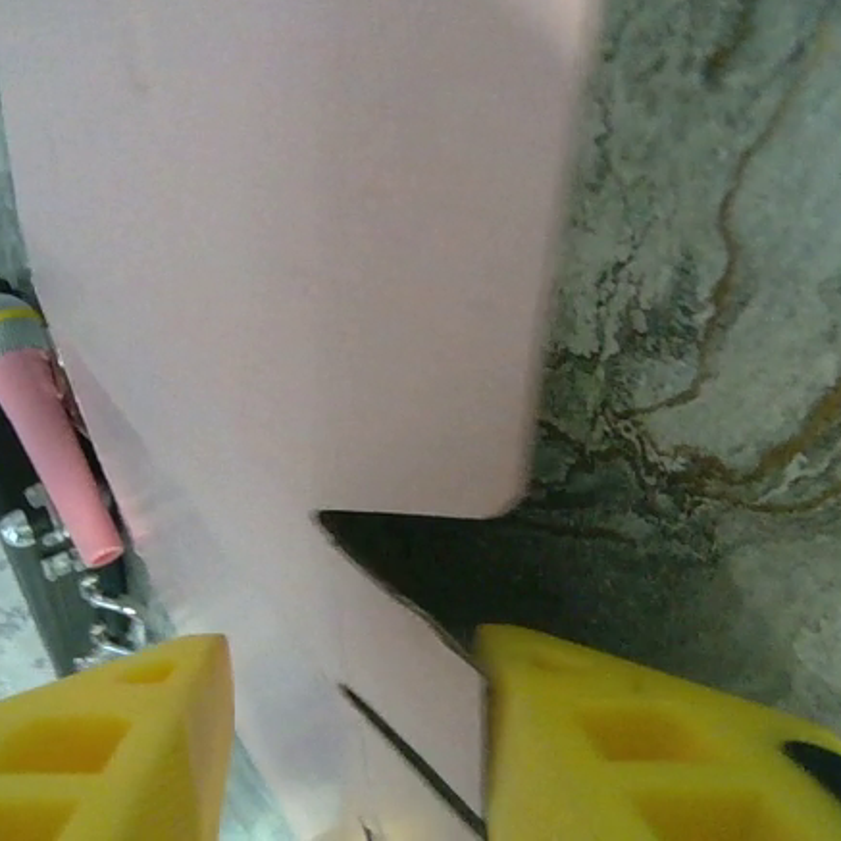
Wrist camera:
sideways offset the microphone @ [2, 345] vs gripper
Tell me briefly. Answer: 19.7 centimetres left or so.
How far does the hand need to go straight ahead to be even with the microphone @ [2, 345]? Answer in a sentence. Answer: The microphone @ [2, 345] is 33.0 centimetres ahead.
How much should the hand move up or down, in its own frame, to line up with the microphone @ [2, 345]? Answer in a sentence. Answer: Go 9.4 centimetres down.
